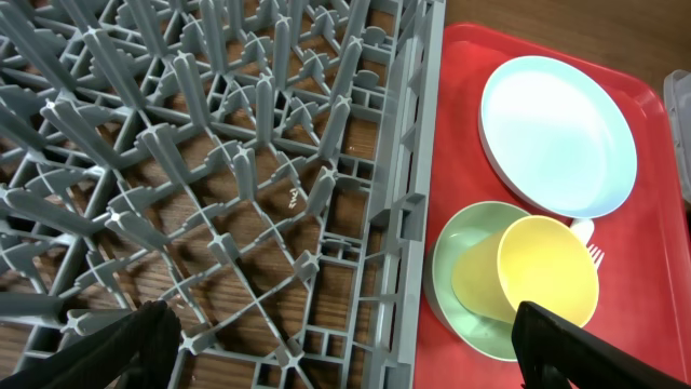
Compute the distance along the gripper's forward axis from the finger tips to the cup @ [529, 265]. Something like 15.1 cm.
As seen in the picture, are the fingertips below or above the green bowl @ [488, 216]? The fingertips appear below the green bowl @ [488, 216] in the picture.
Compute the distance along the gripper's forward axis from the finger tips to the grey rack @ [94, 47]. Something like 16.1 cm.
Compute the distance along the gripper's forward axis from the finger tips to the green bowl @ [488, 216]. Something like 18.9 cm.
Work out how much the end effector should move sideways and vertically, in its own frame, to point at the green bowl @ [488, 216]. The gripper should go 12.1 cm to the right and 7.5 cm down.
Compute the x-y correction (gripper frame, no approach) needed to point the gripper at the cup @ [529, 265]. The sideways and vertical offset from the gripper's axis to the cup @ [529, 265] is 14.4 cm to the right and 9.7 cm down.
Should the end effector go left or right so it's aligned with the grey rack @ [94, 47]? From what I can see, left.
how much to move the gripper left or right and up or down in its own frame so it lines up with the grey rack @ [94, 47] The sideways and vertical offset from the gripper's axis to the grey rack @ [94, 47] is 15.5 cm to the left and 6.1 cm up.
